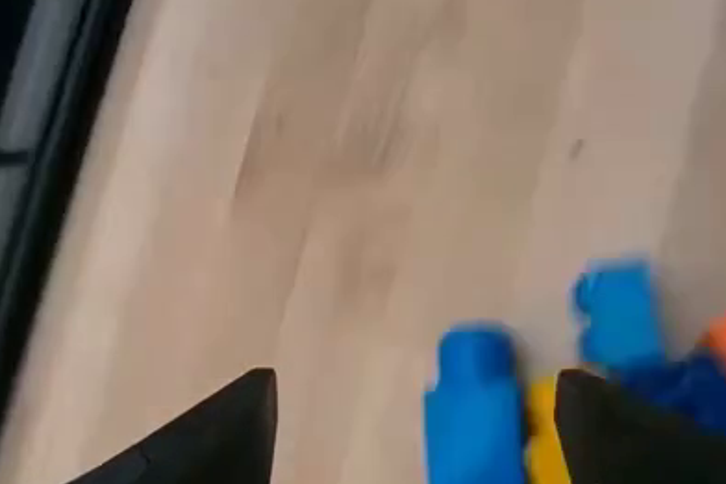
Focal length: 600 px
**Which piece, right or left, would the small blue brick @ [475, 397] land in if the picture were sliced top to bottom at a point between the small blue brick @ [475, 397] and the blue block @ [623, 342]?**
Left

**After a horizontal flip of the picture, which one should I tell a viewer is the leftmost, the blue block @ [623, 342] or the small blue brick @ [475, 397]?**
The blue block

